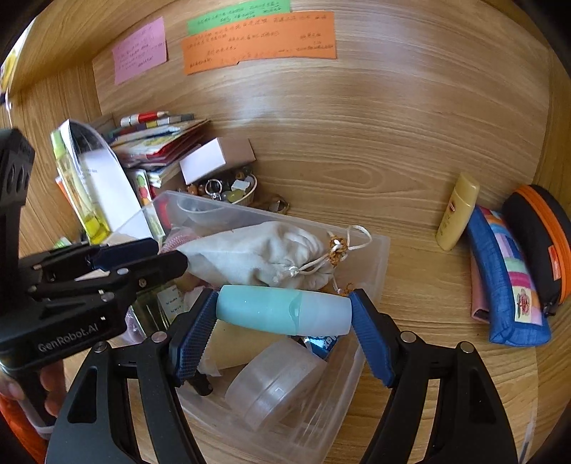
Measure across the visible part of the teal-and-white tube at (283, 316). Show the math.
Actual span ≈ 2.4 cm
Opposite edges: (282, 335), (286, 288)
Span in pixels = √((286 - 282)² + (335 - 288)²) = 47 px
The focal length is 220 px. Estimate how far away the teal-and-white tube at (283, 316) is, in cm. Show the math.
Distance from the camera = focal length × actual span / span in pixels = 220 × 2.4 / 47 = 11.2 cm
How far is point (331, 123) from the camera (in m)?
0.237
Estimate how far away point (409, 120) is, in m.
0.200
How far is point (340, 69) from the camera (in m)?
0.189
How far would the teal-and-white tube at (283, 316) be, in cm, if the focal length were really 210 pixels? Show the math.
Distance from the camera = focal length × actual span / span in pixels = 210 × 2.4 / 47 = 10.7 cm
